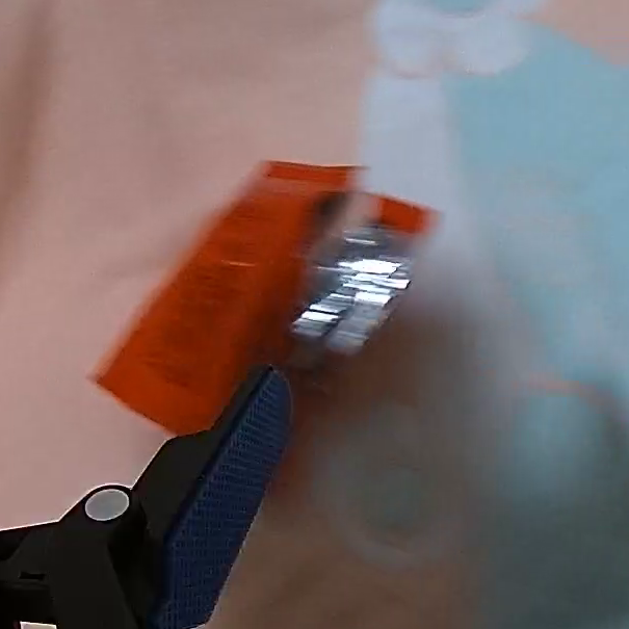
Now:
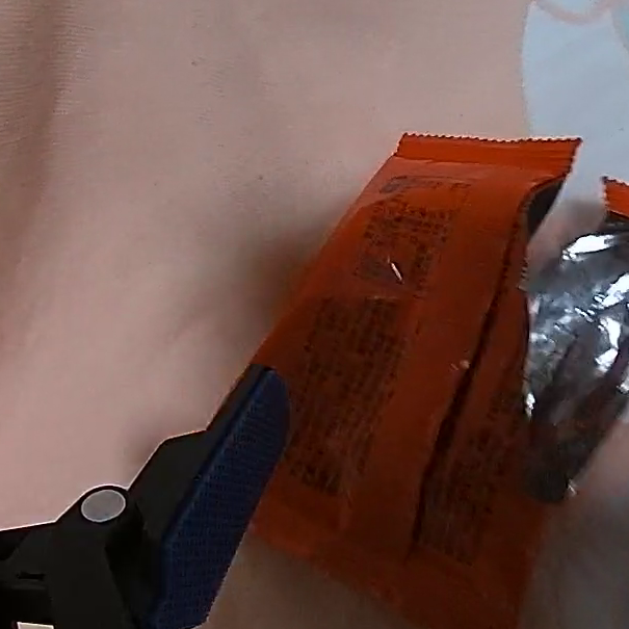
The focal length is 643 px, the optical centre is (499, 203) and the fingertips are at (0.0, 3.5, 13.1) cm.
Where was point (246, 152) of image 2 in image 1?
[156, 165]
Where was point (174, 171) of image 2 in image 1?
[109, 174]
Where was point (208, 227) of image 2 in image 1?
[129, 213]
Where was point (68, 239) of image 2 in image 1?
[37, 216]
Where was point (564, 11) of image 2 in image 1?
[400, 71]
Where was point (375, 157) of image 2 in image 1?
[247, 175]
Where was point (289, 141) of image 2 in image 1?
[185, 160]
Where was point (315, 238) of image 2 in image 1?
[200, 227]
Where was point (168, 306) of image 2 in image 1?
[101, 266]
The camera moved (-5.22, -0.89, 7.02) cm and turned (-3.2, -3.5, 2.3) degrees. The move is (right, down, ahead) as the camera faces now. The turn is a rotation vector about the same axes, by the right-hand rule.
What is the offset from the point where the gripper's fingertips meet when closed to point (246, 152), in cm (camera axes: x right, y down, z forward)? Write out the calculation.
Same point in image 1: (156, 165)
Lens distortion: too large to triangulate
Depth by eye ~ 16.1 cm
Right of the camera ~ -6.7 cm
Down from the camera ~ -1.4 cm
From the fingertips = (right, down, depth) - fingertips = (-6.7, -1.4, 16.1) - (0.0, 3.5, 13.1) = (-6.7, -4.9, 3.0) cm
Is that point where the fingertips would close? no
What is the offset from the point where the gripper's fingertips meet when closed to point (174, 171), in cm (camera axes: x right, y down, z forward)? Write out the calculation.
Same point in image 1: (109, 174)
Lens distortion: too large to triangulate
Depth by eye ~ 15.2 cm
Right of the camera ~ -8.5 cm
Down from the camera ~ -0.9 cm
From the fingertips = (right, down, depth) - fingertips = (-8.5, -0.9, 15.2) - (0.0, 3.5, 13.1) = (-8.5, -4.4, 2.1) cm
Is that point where the fingertips would close? no
